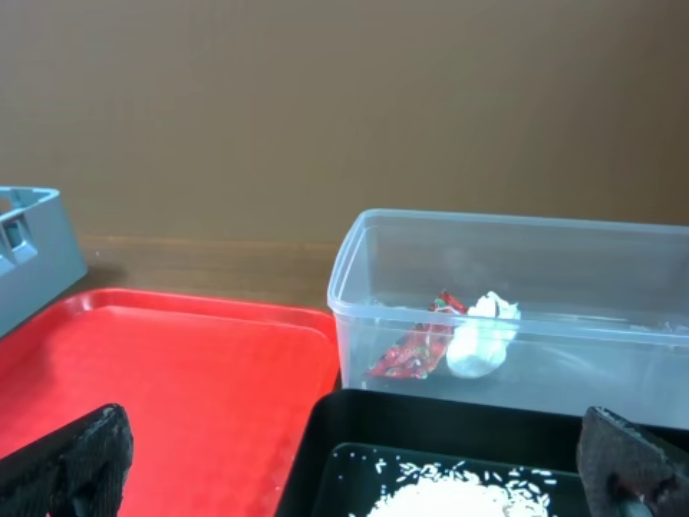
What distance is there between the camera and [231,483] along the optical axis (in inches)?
11.71

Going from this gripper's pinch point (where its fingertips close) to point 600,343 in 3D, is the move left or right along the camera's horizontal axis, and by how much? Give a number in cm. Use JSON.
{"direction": "right", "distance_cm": 14.9}

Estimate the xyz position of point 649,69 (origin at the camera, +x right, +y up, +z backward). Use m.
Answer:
(0.338, 0.209, -0.504)

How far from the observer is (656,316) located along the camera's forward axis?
43.0cm

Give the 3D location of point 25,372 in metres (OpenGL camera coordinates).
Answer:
(-0.270, -0.096, -0.396)

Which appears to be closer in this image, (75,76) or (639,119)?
(639,119)

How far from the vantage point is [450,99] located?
54.4 centimetres

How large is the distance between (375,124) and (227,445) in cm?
39.9

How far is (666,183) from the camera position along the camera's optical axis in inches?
21.68

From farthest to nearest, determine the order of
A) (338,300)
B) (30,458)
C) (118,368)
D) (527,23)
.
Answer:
(527,23) > (118,368) > (338,300) > (30,458)

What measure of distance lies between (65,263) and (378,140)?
1.278ft

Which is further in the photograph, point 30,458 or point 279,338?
point 279,338

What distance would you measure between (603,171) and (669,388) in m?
0.351

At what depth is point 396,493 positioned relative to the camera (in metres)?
0.287

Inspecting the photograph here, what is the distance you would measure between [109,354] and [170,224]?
27.9cm

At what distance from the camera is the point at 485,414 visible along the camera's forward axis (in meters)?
0.297

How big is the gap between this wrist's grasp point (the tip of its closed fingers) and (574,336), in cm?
21.8

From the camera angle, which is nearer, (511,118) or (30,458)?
(30,458)

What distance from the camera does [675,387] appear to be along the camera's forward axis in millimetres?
279

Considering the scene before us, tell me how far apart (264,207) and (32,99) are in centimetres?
33.0

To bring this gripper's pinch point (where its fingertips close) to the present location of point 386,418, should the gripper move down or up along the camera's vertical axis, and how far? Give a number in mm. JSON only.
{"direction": "down", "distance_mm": 75}

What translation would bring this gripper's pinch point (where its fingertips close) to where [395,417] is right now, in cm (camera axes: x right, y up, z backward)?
(3.3, -7.3, -22.1)

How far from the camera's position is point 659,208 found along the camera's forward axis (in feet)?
1.854

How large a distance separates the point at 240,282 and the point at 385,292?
17.6 centimetres

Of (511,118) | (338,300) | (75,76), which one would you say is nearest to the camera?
(338,300)

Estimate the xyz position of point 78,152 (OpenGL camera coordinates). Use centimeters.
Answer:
(-35.9, 14.2, -63.2)

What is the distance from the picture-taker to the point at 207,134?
598 millimetres
